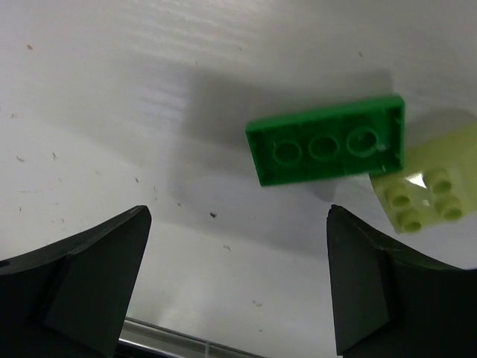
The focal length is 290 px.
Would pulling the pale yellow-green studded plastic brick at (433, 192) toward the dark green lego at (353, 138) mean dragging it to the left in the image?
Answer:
yes
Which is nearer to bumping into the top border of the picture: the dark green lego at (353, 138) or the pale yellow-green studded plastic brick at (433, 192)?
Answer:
the dark green lego
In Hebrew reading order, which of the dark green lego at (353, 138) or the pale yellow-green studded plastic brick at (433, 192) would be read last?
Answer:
the dark green lego
